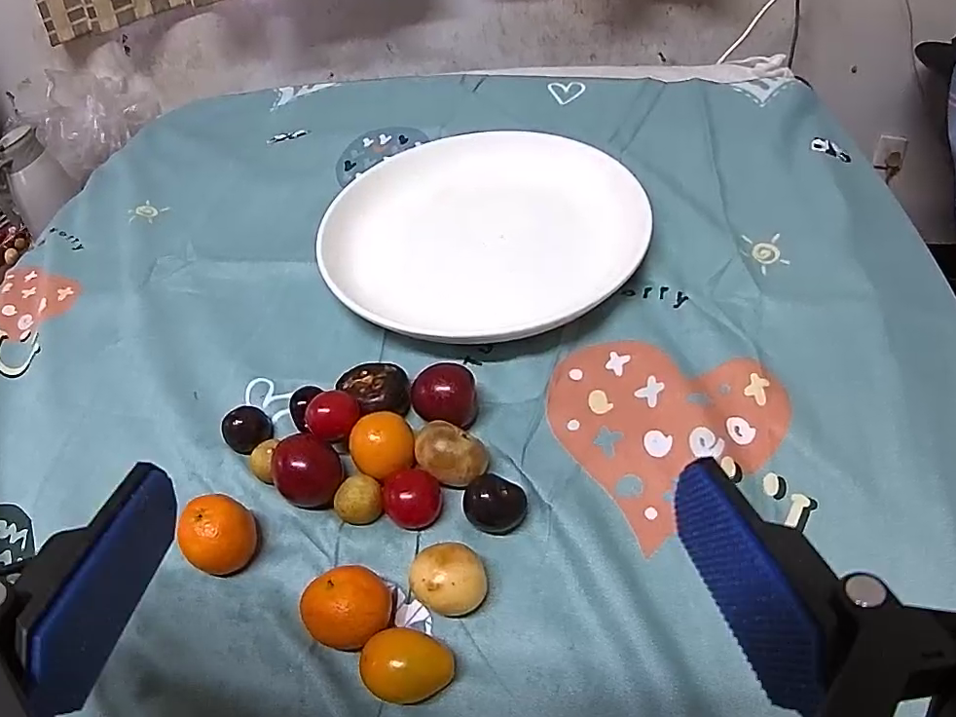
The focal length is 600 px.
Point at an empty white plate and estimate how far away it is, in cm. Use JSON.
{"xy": [487, 228], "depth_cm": 48.2}
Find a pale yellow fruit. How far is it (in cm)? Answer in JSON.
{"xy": [448, 576], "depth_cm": 25.5}
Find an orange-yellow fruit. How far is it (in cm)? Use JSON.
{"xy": [406, 663], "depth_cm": 22.6}
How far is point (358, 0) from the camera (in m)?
1.103
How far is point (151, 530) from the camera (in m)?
0.098
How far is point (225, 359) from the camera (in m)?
0.425
